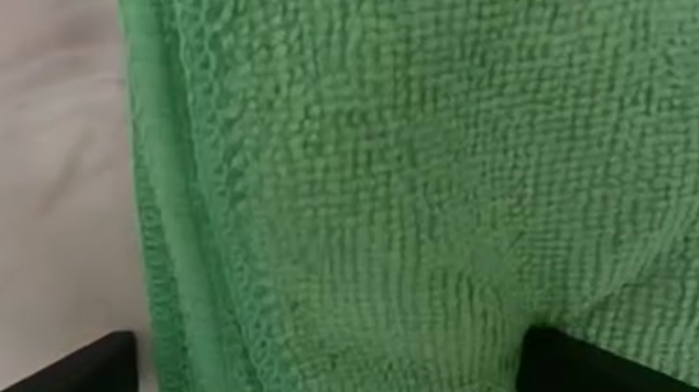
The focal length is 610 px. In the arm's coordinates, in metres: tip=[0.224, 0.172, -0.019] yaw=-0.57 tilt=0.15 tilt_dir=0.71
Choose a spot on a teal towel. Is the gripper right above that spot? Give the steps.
Teal towel: pixel (501, 111)
Where the gripper would land: (327, 356)
Offset right in the picture ≈ 0.025 m
Offset up in the picture ≈ 0.043 m
Picture right, in the arm's axes = (cos(yaw), sin(yaw)) = (cos(-0.57), sin(-0.57)) = (0.842, -0.540)
Picture up, in the arm's axes = (-sin(yaw), cos(yaw)) = (0.540, 0.842)
Move = offset right * picture right + offset up * picture up = 0.025 * (0.842, -0.540) + 0.043 * (0.540, 0.842) = (0.044, 0.023) m
Goal = tip + move = (0.224, 0.172) + (0.044, 0.023) = (0.268, 0.195) m
Distance to move = sqrt(0.044^2 + 0.023^2) = 0.050 m
Lined up (within 0.02 m)? 0.050 >= 0.02, so no
